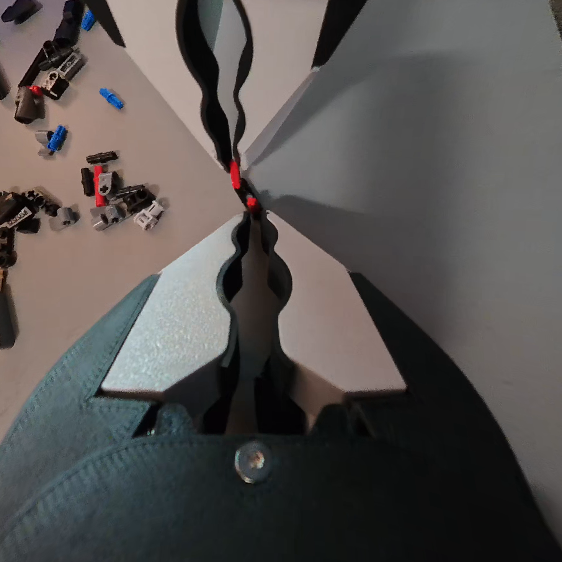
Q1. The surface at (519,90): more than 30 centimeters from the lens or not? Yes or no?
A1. no

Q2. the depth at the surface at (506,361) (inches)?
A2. 5.4 inches

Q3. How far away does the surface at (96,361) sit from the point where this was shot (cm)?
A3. 6.8 centimeters

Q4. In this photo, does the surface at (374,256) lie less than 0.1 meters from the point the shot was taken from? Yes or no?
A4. no

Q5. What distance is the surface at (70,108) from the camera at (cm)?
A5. 16.9 centimeters

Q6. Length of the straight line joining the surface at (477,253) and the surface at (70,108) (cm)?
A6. 23.7 centimeters

